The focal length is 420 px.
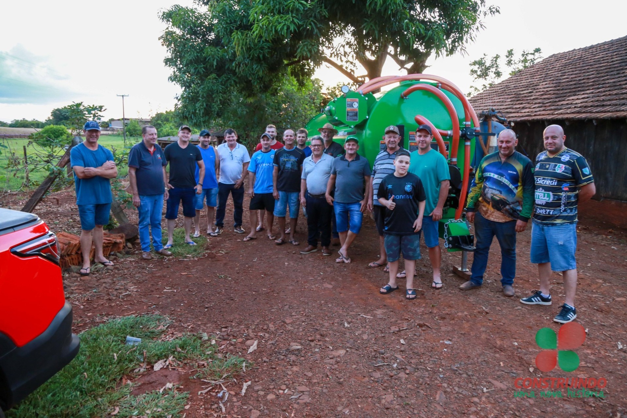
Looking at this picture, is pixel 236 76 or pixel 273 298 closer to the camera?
pixel 273 298

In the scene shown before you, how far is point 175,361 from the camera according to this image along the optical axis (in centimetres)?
344

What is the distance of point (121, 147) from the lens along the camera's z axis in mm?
10445

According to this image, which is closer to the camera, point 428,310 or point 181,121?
point 428,310

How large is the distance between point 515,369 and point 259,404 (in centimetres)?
203

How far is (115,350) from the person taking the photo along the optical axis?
3512 millimetres

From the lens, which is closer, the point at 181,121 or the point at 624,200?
the point at 624,200

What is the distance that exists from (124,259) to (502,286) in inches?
200

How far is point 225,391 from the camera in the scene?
306 cm

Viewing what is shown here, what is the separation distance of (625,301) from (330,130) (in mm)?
4335

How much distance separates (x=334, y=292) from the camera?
5.00 meters

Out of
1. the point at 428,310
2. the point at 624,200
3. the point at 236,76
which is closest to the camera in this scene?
the point at 428,310

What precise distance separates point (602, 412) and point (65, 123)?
24.8ft

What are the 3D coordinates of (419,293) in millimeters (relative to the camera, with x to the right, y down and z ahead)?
(1238, 983, 4895)

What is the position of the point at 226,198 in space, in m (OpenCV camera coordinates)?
(-1.61, -0.20, 7.79)

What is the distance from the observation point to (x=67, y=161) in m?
6.09

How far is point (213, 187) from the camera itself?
24.4 feet

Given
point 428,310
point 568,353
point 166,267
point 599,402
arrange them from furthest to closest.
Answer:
point 166,267
point 428,310
point 568,353
point 599,402

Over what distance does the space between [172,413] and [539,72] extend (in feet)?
48.7

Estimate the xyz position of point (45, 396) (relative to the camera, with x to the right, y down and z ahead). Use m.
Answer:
(-1.82, 1.27, 2.85)

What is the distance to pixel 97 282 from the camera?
5.19m

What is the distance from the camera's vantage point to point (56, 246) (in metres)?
2.59

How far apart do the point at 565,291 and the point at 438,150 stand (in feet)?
7.60
